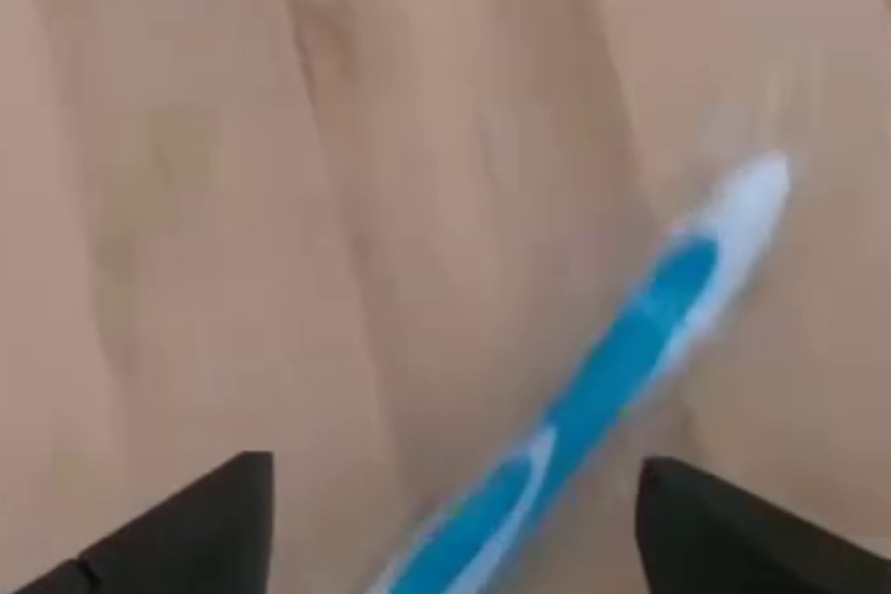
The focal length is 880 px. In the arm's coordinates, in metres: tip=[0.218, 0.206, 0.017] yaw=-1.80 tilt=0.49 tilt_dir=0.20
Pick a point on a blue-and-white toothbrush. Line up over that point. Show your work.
Blue-and-white toothbrush: at (454, 560)
Going straight down, the gripper lands at: (488, 476)
Offset right in the picture ≈ -0.005 m
Offset up in the picture ≈ -0.011 m
Picture right, in the arm's axes = (cos(yaw), sin(yaw)) = (cos(-1.80), sin(-1.80)) = (-0.227, -0.974)
Picture up, in the arm's axes = (-sin(yaw), cos(yaw)) = (0.974, -0.227)
Move = offset right * picture right + offset up * picture up = -0.005 * (-0.227, -0.974) + (-0.011) * (0.974, -0.227) = (-0.010, 0.007) m
New position = tip + move = (0.218, 0.206) + (-0.010, 0.007) = (0.208, 0.213) m
Length of the move = sqrt((-0.010)^2 + 0.007^2) = 0.012 m
Lined up before the move (within 0.02 m)? 0.012 < 0.02, so yes
